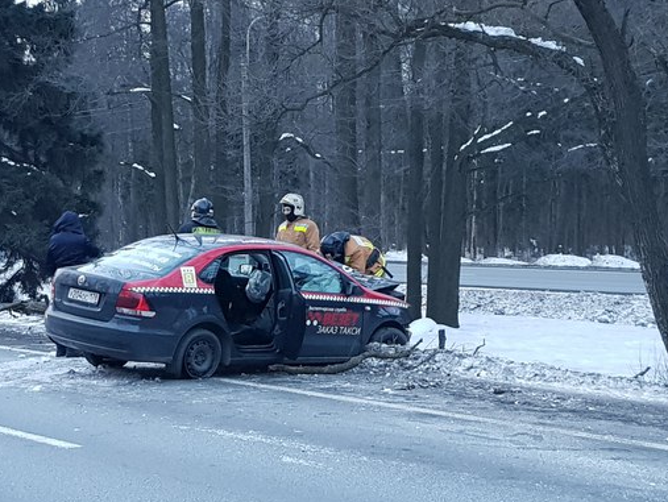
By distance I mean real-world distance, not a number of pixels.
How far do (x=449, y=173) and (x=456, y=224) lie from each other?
4.35 ft

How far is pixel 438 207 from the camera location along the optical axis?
28.2 meters

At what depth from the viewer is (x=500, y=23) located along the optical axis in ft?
51.1

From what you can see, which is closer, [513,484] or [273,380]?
[513,484]

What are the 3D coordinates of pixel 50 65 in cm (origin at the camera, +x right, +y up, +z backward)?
(-668, 438, -2536)

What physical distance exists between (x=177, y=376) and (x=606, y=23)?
698 centimetres

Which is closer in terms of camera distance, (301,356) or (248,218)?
(301,356)

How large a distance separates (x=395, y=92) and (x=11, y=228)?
980 centimetres

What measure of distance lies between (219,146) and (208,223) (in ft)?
49.9

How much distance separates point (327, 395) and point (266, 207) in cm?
2473

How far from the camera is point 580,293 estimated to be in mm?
34818

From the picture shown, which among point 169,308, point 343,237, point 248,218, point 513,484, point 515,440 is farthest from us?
point 248,218

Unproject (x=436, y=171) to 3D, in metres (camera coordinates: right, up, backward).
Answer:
(2.61, 2.00, -27.29)

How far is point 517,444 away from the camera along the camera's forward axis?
8.47m

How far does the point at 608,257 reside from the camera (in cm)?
5460

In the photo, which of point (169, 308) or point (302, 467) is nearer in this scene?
point (302, 467)

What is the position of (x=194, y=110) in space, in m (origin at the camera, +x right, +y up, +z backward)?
(-3.59, 3.62, -27.64)

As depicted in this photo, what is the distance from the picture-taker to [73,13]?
2620 cm

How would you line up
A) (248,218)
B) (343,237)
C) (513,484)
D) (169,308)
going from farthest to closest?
(248,218)
(343,237)
(169,308)
(513,484)

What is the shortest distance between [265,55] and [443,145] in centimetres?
864

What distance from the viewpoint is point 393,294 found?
13717mm

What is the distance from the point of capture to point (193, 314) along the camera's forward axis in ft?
36.1

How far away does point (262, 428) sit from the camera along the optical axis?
29.1 ft
